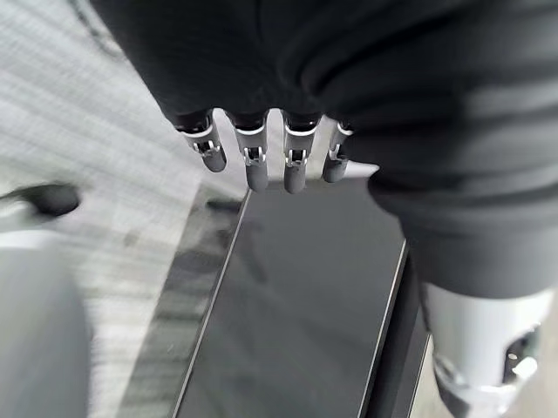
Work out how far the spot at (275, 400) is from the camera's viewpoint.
36.8 cm.

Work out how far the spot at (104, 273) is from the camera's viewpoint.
60.2 cm.

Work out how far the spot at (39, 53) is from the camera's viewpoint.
47.9 cm.

